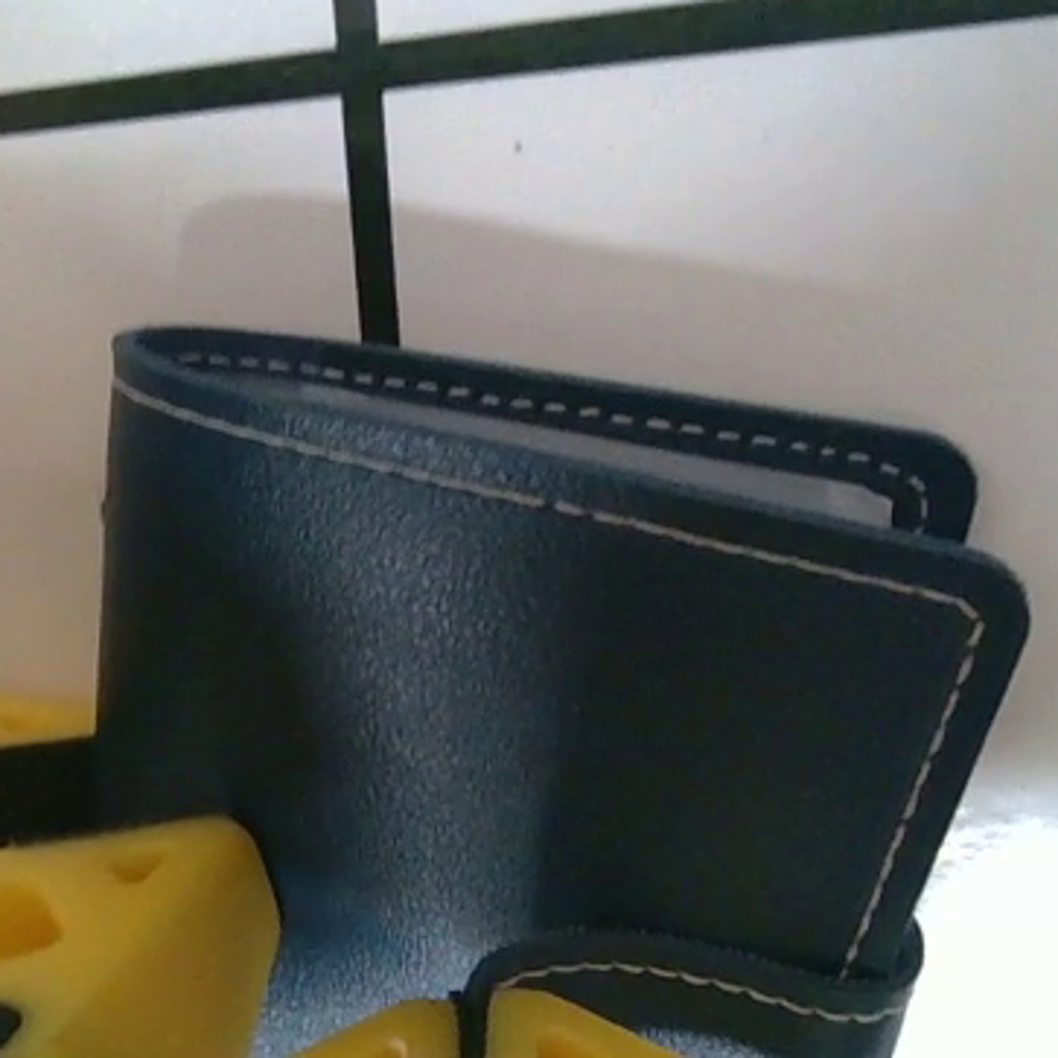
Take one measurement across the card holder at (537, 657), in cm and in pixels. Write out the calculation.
True size ≈ 7.9 cm
Edge pixels: (99, 685), (983, 734)
Size in the image = √((983 − 99)² + (734 − 685)²) = 885 px
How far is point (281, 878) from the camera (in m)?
0.109
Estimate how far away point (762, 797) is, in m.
0.090
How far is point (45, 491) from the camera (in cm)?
12.5
